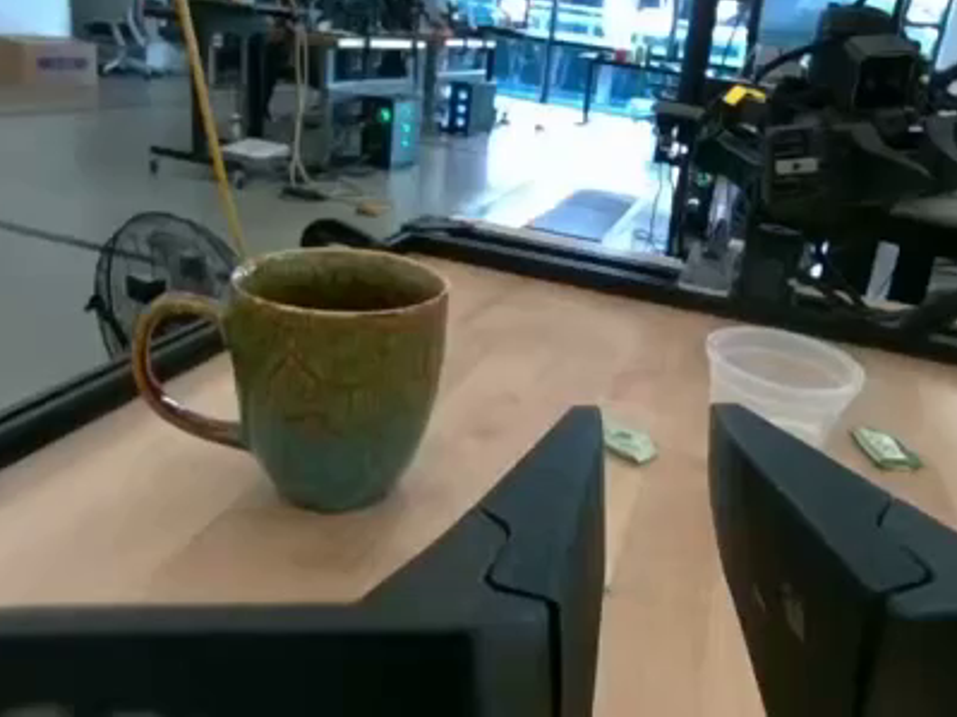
To fit around the mug at (x=329, y=320), the fingers should spread 6 inches.
The distance from the camera to the mug at (x=329, y=320) is 13 inches.
